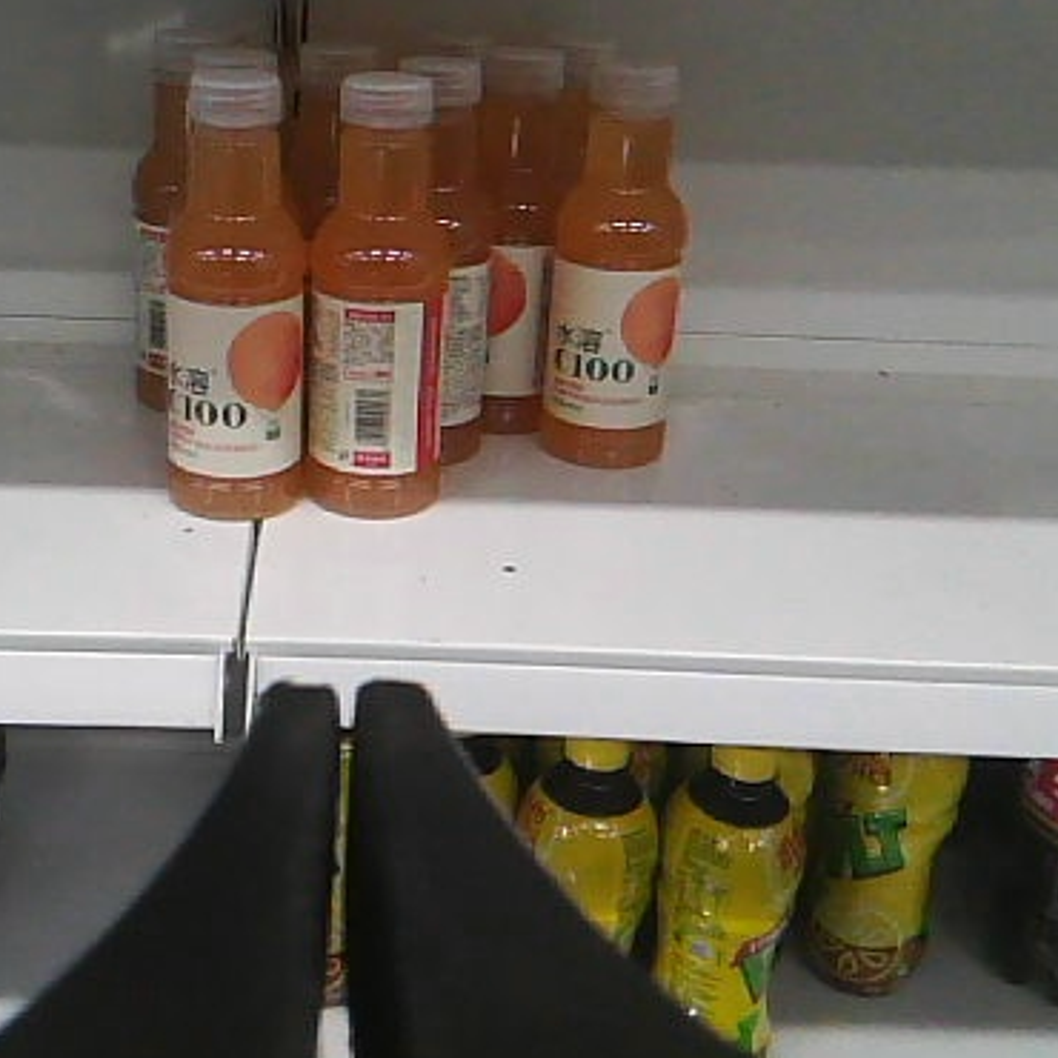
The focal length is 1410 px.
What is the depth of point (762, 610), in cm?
58.5
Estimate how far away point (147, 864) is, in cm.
86.7
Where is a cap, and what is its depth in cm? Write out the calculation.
Position in the image: (378, 98)
Opposite edges: (341, 100), (430, 100)
Apparent size = 430 - 341 = 89 px
Physical size ~ 3.7 cm
Distance from the camera = focal length * physical size / apparent size = 1410 * 3.7 / 89 = 58.6 cm
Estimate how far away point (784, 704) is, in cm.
54.7
